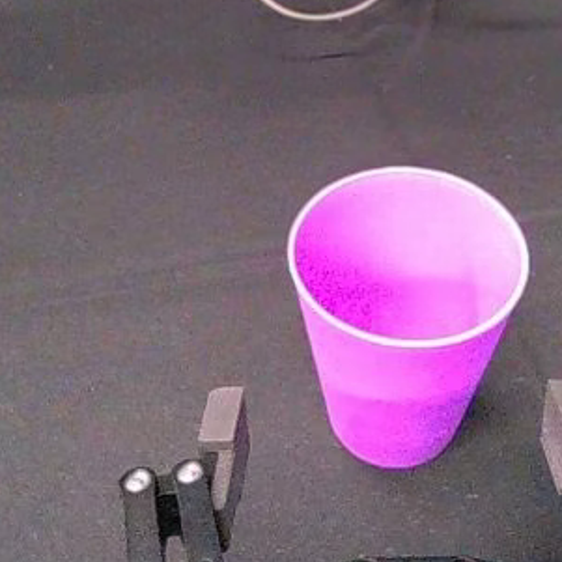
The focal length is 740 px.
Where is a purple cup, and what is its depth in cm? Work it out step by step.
Location: (406, 258)
Opposite edges: (385, 168), (454, 434)
Size in the image = sqrt((454 - 385)^2 + (434 - 168)^2) = 275 px
Actual size ≈ 8.6 cm
Distance = focal length * actual size / size in the image = 740 * 8.6 / 275 = 23.1 cm
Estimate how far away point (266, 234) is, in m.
0.312
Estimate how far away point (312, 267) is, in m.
0.214
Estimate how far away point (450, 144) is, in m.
0.357
